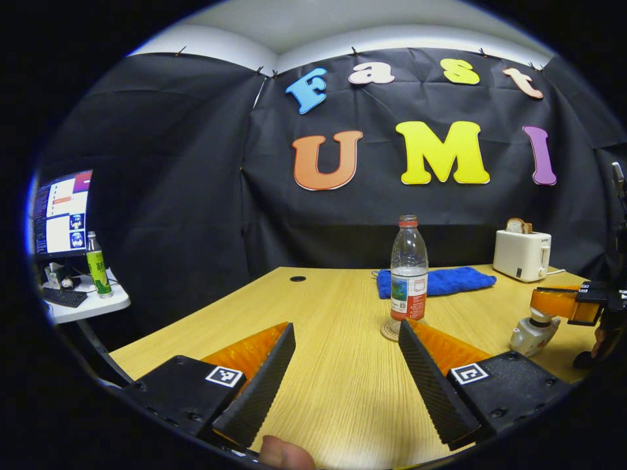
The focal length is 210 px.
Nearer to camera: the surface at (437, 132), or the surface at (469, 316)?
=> surface at (469, 316)
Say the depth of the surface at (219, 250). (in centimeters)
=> 80
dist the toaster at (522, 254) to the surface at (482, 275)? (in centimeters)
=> 15
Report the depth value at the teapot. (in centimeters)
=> teapot not visible
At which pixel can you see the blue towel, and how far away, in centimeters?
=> (449, 281), 45 cm
